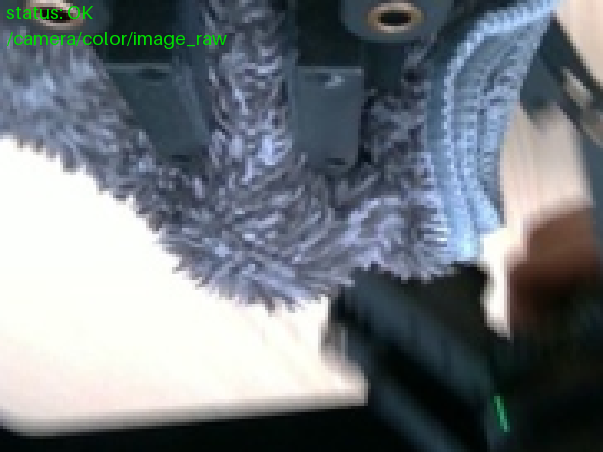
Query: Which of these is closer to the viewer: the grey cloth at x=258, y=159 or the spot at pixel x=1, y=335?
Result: the grey cloth at x=258, y=159
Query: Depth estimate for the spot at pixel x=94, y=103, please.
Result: 3.8 inches
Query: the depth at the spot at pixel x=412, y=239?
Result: 3.9 inches
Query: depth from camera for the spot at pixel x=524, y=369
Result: 6.7 inches
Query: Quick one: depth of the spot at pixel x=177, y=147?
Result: 3.5 inches
